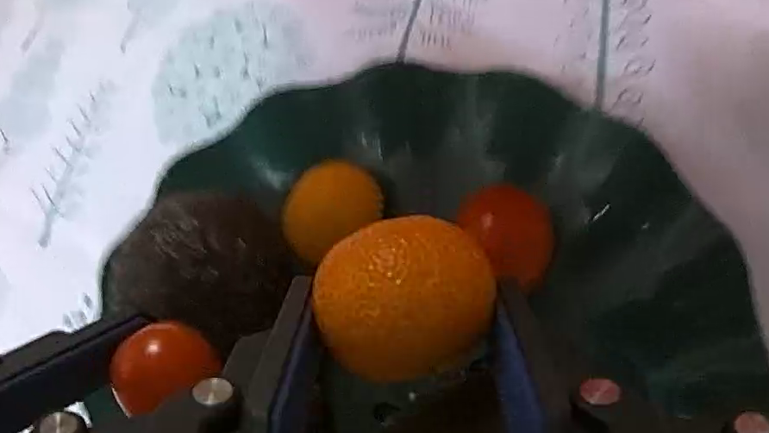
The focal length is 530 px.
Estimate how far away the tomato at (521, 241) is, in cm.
16.3
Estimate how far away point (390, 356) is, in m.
0.100
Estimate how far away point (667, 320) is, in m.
0.145
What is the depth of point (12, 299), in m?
0.217
